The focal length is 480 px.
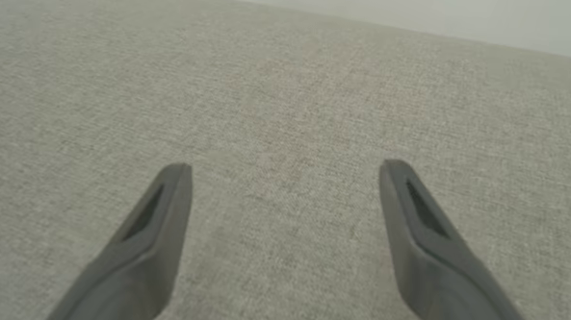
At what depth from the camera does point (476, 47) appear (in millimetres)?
259

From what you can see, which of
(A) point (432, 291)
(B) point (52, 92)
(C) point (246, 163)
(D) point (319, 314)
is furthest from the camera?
(B) point (52, 92)

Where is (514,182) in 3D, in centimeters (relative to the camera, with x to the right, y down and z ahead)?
(7.6, 0.7, 15.5)

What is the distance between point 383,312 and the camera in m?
0.119

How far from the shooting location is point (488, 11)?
0.391 meters

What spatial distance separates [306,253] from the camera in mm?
133

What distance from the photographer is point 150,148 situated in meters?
0.170

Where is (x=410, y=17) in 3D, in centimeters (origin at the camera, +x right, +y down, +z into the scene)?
(11.5, -13.1, 42.3)

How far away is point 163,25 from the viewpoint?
0.264 metres

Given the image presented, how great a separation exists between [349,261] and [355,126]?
6.4 cm

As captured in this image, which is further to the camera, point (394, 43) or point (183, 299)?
point (394, 43)

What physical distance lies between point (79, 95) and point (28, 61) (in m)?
0.048

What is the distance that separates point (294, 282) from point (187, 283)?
28mm

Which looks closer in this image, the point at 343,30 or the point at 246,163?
the point at 246,163

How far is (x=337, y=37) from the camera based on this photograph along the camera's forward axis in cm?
25.7

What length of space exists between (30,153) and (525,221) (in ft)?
0.545

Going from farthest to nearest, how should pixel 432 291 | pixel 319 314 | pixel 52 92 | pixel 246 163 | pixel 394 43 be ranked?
pixel 394 43 > pixel 52 92 > pixel 246 163 > pixel 319 314 > pixel 432 291

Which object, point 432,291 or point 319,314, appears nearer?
point 432,291

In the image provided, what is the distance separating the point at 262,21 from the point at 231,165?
0.142m

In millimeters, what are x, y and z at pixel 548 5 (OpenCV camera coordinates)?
(214, -126, 369)

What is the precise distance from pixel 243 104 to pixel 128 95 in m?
0.049

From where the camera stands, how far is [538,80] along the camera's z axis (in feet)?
0.705

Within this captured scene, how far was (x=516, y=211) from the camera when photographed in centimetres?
14.4
